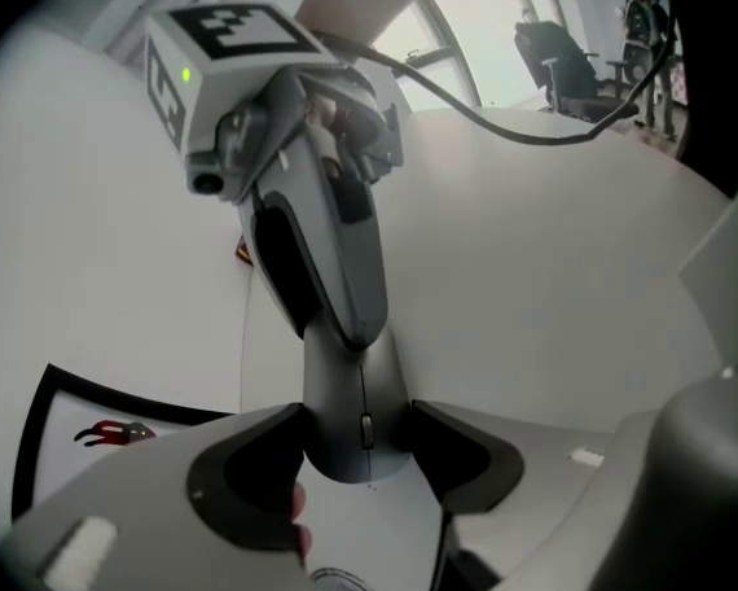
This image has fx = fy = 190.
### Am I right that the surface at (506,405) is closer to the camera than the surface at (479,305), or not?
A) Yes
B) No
A

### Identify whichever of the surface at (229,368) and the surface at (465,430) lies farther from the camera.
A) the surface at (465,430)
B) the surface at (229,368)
B

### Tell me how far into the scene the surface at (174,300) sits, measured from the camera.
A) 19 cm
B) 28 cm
A

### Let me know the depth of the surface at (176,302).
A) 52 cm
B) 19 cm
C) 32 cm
B

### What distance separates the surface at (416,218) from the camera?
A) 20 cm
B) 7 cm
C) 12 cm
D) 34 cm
A

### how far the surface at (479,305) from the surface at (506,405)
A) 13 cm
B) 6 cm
B

